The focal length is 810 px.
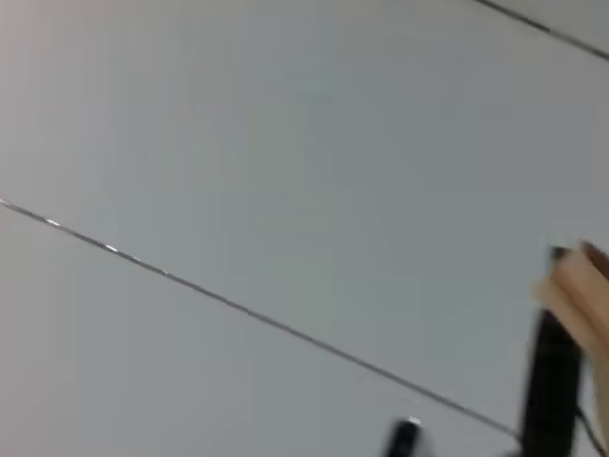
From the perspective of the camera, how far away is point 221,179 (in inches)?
33.98

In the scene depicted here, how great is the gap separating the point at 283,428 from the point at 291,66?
37.9 centimetres

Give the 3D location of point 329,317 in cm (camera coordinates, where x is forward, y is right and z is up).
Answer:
(85.3, 2.6, -9.4)

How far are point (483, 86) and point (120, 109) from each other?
0.38 metres

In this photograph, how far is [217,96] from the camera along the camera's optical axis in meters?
0.87

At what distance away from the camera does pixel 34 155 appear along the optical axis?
34.27 inches

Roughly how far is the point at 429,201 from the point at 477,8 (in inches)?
8.21

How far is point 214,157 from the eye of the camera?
0.86 m

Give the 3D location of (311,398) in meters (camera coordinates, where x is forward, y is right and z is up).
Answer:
(0.849, 0.008, -0.178)

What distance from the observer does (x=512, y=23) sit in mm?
860

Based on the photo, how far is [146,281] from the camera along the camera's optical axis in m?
0.86

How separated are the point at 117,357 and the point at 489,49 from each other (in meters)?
0.51

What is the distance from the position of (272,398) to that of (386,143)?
293 mm

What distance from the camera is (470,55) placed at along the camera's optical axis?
0.86 metres

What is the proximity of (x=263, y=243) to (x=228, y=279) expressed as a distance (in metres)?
0.05

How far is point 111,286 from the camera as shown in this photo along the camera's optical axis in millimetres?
861

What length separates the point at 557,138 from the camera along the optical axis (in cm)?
85.3

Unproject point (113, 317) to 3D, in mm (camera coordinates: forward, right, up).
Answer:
(860, -198, -93)
